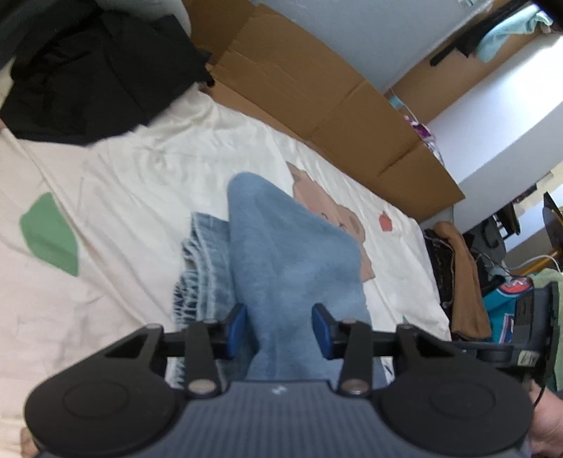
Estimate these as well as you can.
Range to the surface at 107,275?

18.2 cm

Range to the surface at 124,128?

24.2 cm

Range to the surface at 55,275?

15.0 cm

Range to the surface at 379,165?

64.3 cm

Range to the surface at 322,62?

47.1 cm

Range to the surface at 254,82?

52.3 cm

